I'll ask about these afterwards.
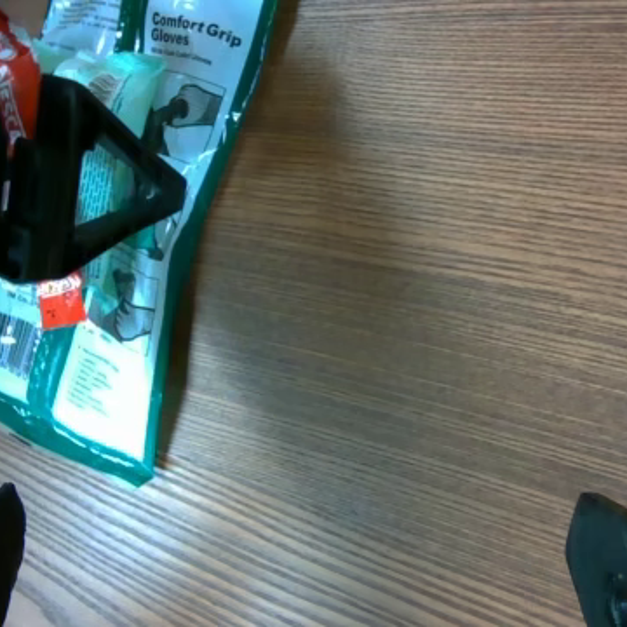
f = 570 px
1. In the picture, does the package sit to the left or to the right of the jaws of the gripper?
left
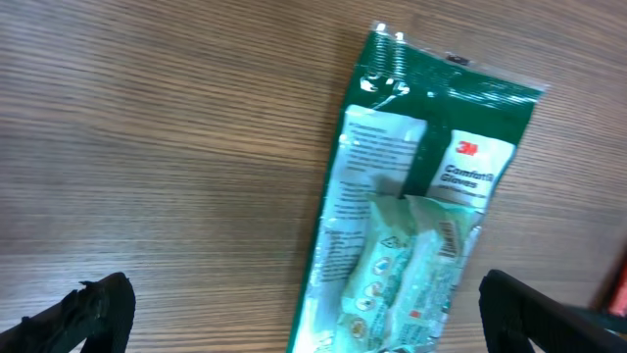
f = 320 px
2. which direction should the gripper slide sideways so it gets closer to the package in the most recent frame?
right
